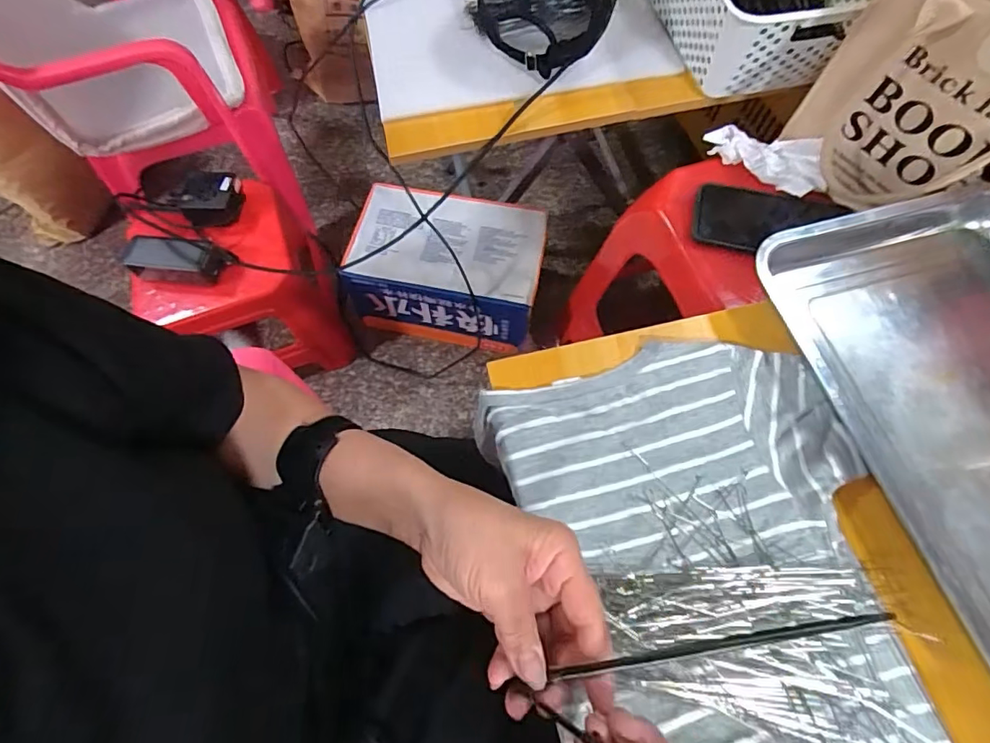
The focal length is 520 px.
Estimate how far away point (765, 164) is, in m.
0.569
